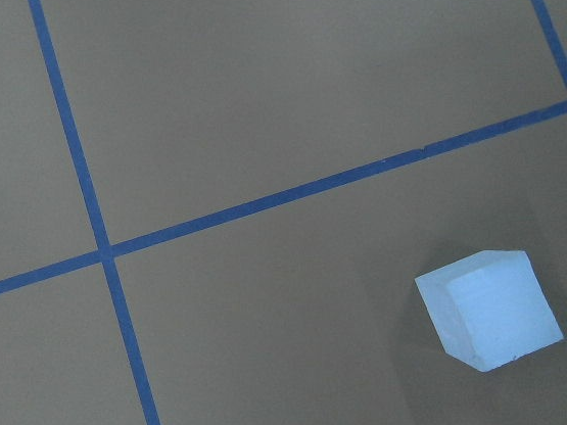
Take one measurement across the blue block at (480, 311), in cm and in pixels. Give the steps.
Actual span ≈ 7.8 cm
Edges: (437, 330), (539, 287)
Apparent span = √((539 − 437)² + (330 − 287)²) = 111 px
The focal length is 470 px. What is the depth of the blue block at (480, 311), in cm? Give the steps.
Depth = focal length × actual span / apparent span = 470 × 7.8 / 111 = 33.0 cm
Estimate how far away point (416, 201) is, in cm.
38.2
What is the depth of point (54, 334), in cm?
37.8
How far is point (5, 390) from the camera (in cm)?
37.4
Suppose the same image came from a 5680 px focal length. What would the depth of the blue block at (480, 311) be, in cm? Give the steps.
Depth = focal length × actual span / apparent span = 5680 × 7.8 / 111 = 399.1 cm
